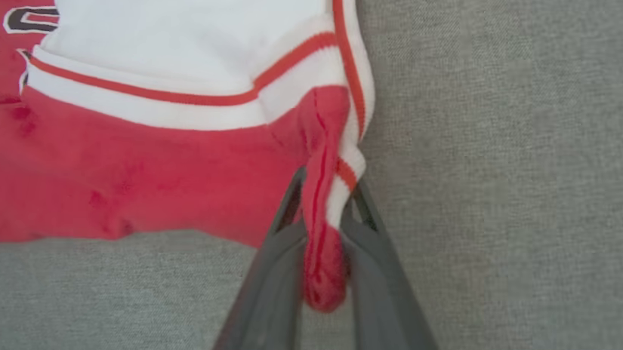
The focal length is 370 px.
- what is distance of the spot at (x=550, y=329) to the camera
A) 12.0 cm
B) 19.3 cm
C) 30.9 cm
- A) 12.0 cm
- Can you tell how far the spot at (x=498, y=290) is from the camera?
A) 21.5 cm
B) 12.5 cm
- B) 12.5 cm
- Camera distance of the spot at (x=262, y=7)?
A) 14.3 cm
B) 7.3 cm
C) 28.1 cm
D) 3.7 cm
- A) 14.3 cm
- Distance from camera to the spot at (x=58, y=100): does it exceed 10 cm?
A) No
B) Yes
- B) Yes
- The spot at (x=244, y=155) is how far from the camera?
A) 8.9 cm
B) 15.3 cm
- B) 15.3 cm
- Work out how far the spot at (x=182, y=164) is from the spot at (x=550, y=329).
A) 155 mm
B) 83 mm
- A) 155 mm
